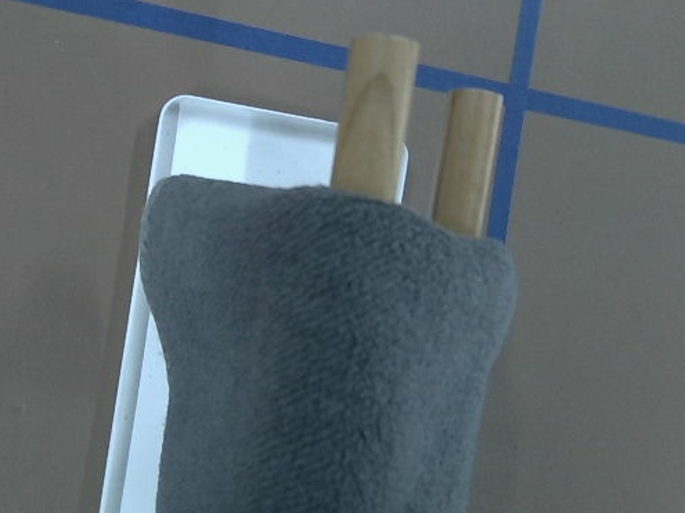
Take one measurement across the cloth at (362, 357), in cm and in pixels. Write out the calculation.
Real size ~ 7.6 cm
Endpoints: (165, 357), (496, 357)
Size in the image = 496 - 165 = 331 px
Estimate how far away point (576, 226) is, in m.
0.307
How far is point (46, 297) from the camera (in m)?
0.249
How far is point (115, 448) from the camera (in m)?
0.256
